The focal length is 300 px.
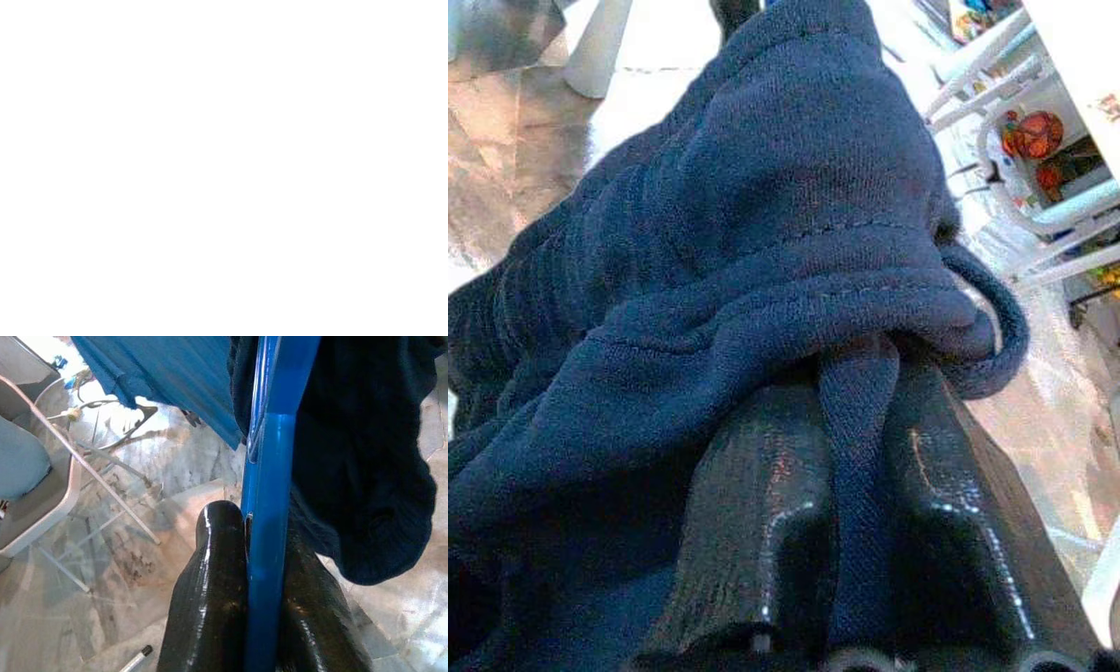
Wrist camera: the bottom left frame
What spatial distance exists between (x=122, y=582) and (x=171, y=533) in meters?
0.268

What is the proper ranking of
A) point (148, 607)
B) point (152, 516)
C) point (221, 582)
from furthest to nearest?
point (152, 516) > point (148, 607) > point (221, 582)

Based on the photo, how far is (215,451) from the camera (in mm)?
1214

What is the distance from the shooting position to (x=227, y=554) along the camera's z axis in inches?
2.67

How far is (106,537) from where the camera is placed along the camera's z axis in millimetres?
1292

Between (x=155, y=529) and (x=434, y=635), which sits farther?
(x=155, y=529)

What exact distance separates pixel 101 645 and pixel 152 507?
54.2 centimetres

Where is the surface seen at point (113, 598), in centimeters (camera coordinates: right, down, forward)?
(-41.7, 35.6, 111.8)

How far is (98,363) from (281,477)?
2.256ft

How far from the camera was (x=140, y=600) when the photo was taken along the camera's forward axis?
1049 millimetres

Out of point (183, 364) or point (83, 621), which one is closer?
point (183, 364)

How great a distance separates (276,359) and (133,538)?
122.5 centimetres

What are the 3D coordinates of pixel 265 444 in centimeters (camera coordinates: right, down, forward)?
(0.9, -1.3, 6.3)

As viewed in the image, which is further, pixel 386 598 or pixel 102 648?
pixel 102 648

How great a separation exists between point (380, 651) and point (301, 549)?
2.471ft

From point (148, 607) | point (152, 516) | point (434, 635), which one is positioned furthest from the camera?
point (152, 516)

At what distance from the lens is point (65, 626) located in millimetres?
1174

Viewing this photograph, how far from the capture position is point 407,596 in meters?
0.684

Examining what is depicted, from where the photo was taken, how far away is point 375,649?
0.667m

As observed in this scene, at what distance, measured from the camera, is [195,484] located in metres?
1.181

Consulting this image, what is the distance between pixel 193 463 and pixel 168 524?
0.938 ft

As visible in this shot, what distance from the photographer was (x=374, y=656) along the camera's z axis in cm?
66.0

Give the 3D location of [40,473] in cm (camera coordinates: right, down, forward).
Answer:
(-61.8, -10.2, 99.1)
